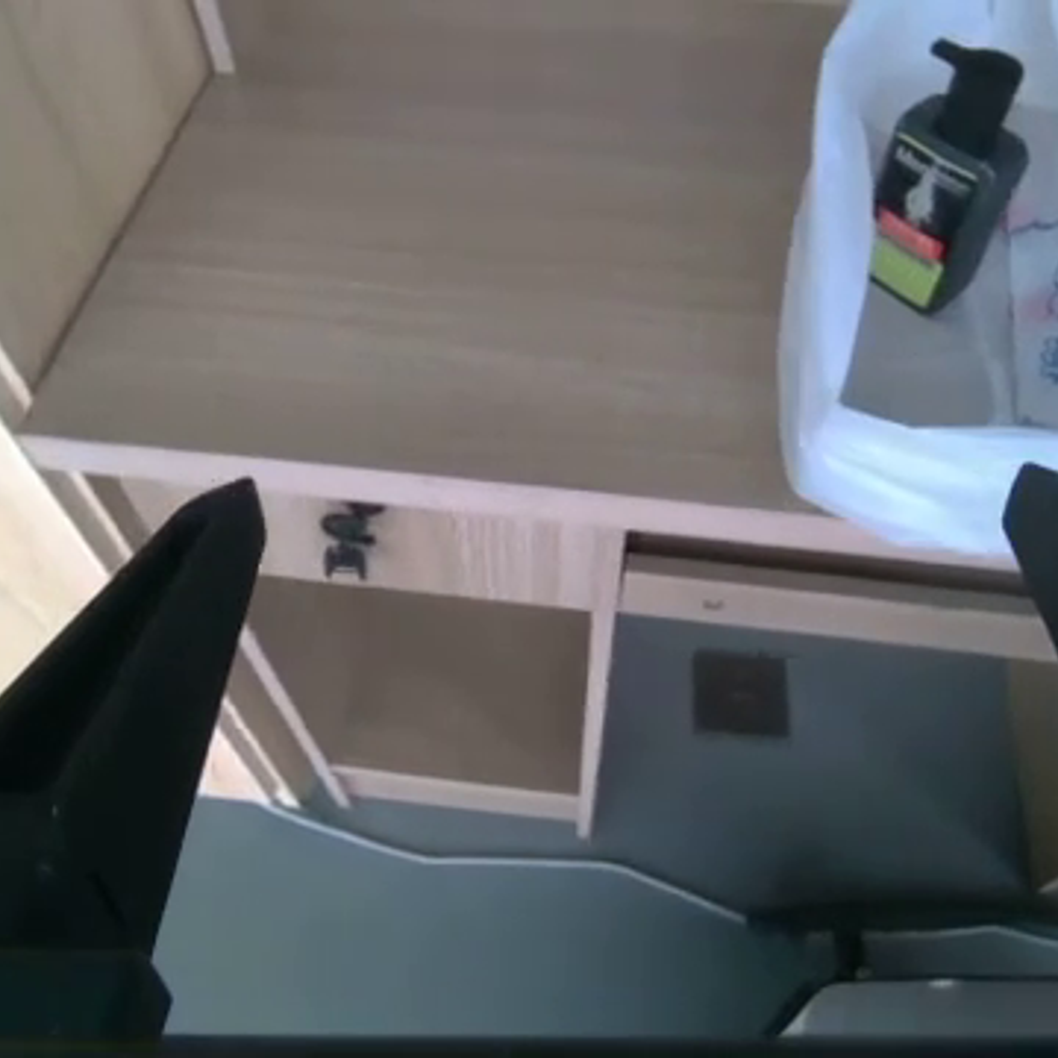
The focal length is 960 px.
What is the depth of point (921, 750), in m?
1.133
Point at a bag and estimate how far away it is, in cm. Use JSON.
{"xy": [1053, 377], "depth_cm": 50.3}
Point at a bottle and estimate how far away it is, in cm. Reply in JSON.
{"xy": [956, 163], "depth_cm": 46.7}
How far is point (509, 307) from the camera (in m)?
0.536
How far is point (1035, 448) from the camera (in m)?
0.384
